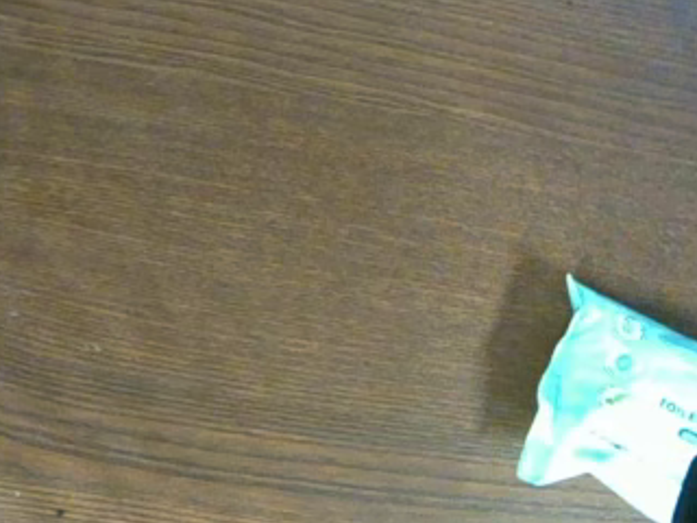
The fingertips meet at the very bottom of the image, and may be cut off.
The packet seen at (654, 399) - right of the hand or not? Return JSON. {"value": true}
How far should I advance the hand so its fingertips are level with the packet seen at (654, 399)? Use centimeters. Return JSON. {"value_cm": 14}
